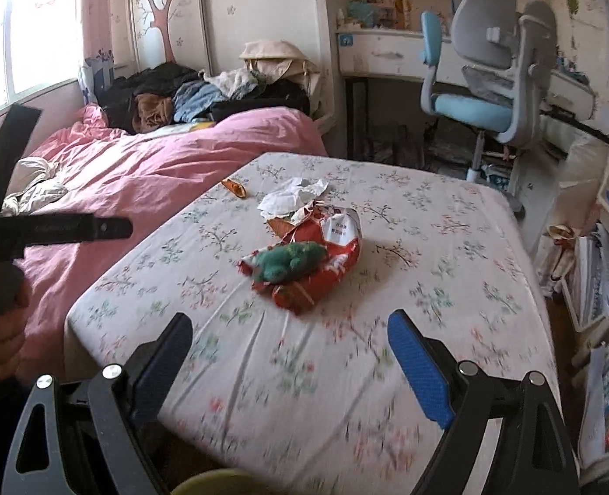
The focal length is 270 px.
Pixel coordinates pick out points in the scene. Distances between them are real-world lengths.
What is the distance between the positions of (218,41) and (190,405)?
58.07 inches

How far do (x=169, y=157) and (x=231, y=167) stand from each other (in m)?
0.133

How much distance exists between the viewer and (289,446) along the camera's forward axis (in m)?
0.138

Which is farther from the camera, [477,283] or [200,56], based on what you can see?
[200,56]

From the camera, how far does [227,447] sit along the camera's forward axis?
0.135 metres

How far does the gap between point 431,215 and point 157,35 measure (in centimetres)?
173.0

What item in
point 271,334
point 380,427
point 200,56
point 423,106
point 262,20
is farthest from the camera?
point 200,56

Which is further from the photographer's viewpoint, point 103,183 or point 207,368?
point 103,183

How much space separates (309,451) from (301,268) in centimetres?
14.6

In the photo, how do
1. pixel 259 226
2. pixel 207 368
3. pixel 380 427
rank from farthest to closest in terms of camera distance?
pixel 259 226 > pixel 207 368 > pixel 380 427

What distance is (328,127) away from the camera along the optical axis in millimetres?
1026

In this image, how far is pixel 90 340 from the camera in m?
0.195

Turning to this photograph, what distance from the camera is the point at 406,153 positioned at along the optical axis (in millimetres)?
1296

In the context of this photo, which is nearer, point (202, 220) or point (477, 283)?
point (477, 283)

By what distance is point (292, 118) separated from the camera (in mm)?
690

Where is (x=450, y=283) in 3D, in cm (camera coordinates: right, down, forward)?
(14.9, 3.7, 24.3)

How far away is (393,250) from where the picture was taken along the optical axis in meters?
0.292

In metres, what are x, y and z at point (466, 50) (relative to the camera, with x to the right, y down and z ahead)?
(0.454, -0.533, 0.487)

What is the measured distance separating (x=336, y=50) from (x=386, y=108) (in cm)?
62.6

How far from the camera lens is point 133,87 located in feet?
3.384

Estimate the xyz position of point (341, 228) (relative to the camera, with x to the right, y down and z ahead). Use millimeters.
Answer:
(38, -19, 271)

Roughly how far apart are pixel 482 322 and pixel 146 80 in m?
1.614

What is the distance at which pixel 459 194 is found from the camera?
1.267ft
